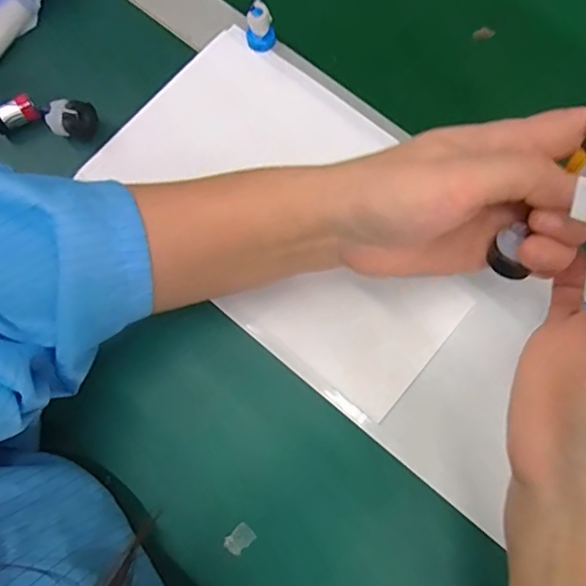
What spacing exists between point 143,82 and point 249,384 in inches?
8.27

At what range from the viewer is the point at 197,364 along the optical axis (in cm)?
31.7

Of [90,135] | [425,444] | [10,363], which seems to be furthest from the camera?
[90,135]

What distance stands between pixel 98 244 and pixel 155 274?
0.030 meters

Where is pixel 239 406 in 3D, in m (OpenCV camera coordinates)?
(-0.031, 0.067, 0.317)

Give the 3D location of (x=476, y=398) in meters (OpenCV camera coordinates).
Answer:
(0.102, 0.059, 0.291)

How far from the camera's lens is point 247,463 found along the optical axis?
31.2 cm

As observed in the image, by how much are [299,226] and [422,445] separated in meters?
0.140

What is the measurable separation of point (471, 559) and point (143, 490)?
0.605 ft

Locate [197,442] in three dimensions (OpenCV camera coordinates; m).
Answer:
(-0.054, 0.087, 0.315)

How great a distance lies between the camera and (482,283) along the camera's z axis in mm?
304

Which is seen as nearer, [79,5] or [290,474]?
[290,474]

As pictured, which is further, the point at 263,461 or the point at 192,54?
the point at 192,54

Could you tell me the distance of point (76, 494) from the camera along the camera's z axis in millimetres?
258

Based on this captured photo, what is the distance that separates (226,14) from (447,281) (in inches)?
9.22

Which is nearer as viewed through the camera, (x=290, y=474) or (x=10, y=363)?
(x=10, y=363)

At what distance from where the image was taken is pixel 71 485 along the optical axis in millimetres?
259

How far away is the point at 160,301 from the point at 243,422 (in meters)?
0.088

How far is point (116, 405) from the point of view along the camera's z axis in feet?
1.019

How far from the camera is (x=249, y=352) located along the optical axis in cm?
31.7

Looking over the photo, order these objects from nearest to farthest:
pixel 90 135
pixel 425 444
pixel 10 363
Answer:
pixel 10 363, pixel 425 444, pixel 90 135

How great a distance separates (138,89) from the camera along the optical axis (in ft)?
1.204

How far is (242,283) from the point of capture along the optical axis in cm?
27.4
